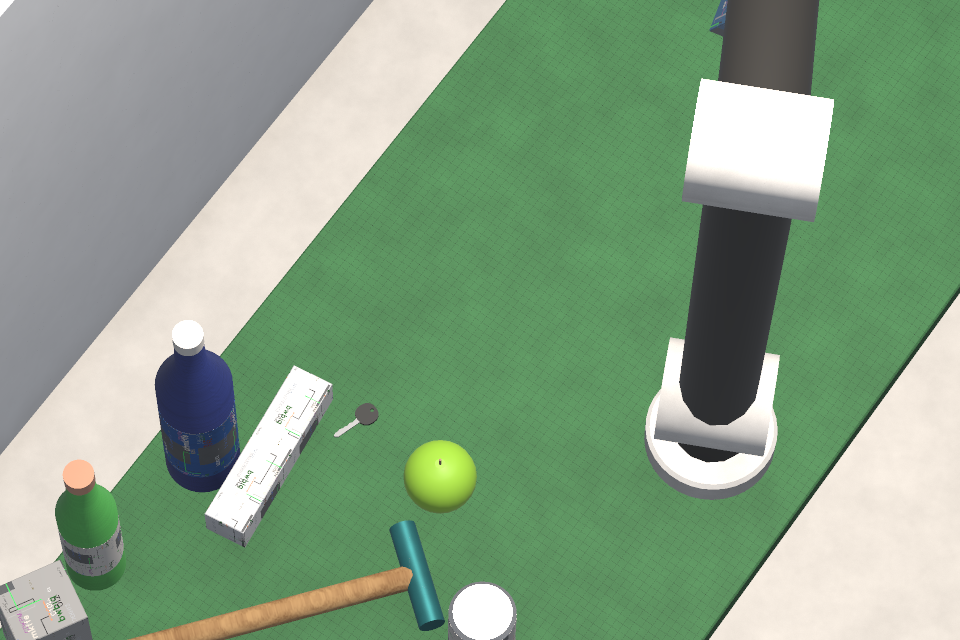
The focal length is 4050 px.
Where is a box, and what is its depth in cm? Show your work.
Pixel: (269, 456)
Opposite edges: (221, 535), (316, 377)
Span in the image = √((316 - 221)² + (535 - 377)²) = 184 px
Physical span ≈ 19.0 cm
Depth = focal length × physical span / span in the image = 4050 × 19.0 / 184 = 418.2 cm
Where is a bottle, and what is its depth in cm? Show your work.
Pixel: (89, 529)
Opposite edges: (58, 530), (118, 519)
Span in the image = √((118 - 58)² + (530 - 519)²) = 61 px
Physical span ≈ 5.9 cm
Depth = focal length × physical span / span in the image = 4050 × 5.9 / 61 = 391.7 cm
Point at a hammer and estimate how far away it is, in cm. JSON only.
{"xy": [330, 597], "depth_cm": 402.0}
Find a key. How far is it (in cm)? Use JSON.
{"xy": [361, 418], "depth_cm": 412.5}
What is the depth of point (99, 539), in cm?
393.0
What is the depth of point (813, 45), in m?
3.440
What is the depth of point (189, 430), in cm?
394.8
